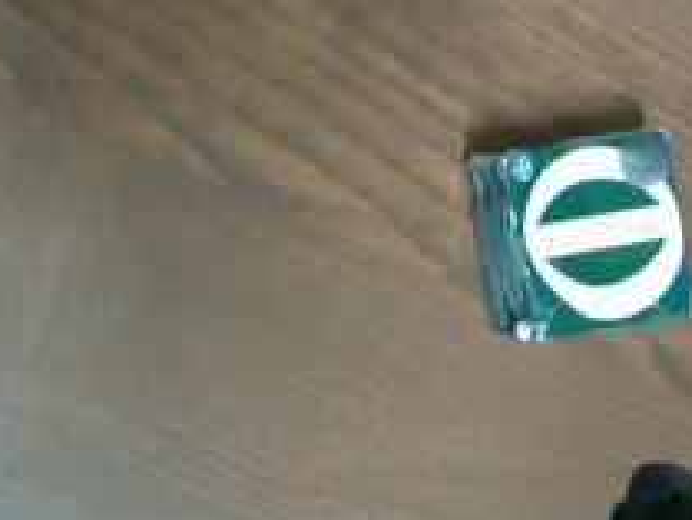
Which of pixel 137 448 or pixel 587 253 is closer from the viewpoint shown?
pixel 137 448

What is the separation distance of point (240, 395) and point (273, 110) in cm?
9.5

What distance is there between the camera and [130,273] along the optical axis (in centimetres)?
34.5

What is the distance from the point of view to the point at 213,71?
1.169 ft

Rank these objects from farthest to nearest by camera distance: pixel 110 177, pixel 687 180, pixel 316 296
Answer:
pixel 687 180, pixel 316 296, pixel 110 177

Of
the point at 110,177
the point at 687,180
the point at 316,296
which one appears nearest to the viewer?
the point at 110,177

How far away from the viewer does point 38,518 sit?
333 millimetres

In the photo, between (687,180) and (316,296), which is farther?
(687,180)

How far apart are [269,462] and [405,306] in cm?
6.9

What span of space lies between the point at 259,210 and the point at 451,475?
10.9cm

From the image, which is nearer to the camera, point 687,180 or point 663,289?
point 663,289

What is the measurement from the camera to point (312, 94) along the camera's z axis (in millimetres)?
369

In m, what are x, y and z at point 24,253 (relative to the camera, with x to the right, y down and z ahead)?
(-0.101, -0.001, 0.332)

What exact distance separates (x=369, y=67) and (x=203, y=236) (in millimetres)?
83

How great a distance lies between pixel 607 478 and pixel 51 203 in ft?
0.70

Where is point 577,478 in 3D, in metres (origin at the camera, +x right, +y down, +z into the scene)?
(0.075, 0.073, 0.403)

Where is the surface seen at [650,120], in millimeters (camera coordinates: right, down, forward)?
(105, -51, 417)

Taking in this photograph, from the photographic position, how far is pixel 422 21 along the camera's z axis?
15.15 inches

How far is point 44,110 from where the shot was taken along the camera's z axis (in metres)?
0.34

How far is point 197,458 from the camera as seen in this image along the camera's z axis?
0.35 meters

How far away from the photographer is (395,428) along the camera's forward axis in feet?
1.24

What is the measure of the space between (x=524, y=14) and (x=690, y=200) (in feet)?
0.29

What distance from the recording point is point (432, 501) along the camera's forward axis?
0.38 metres
